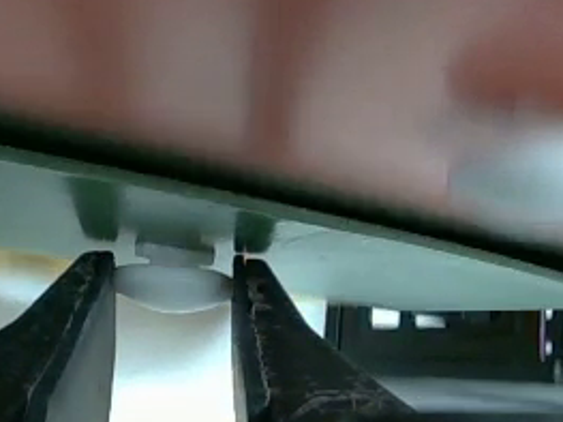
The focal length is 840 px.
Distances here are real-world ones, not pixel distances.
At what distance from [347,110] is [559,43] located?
0.02 m

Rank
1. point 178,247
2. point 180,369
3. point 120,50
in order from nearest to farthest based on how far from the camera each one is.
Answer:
point 120,50 → point 178,247 → point 180,369

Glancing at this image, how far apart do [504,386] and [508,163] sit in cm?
18.1

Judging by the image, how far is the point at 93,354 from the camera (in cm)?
11.9

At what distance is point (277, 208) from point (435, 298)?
0.246 ft

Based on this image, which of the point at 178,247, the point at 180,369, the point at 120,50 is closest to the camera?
the point at 120,50

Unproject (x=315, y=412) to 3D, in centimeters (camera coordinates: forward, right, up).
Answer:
(8.0, 0.3, -1.9)

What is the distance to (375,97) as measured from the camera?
0.08 m

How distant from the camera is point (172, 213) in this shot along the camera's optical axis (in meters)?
0.12

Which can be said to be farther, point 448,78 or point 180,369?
point 180,369

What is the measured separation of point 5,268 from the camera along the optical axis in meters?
0.20

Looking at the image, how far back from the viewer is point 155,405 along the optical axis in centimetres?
26.2

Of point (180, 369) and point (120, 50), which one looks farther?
point (180, 369)

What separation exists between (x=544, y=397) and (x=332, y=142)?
0.17 m

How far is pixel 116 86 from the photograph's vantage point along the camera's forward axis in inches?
3.17

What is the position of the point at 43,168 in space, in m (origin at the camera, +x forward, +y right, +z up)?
(0.099, -0.029, 0.005)

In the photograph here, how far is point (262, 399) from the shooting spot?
87mm

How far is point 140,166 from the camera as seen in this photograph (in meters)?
0.11

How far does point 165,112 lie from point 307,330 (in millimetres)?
36

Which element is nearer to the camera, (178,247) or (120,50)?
(120,50)

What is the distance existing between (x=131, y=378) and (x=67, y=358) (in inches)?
6.60

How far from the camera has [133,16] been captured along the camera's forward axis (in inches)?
2.58

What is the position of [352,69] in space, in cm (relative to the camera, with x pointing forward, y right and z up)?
(7.4, 0.6, 1.2)
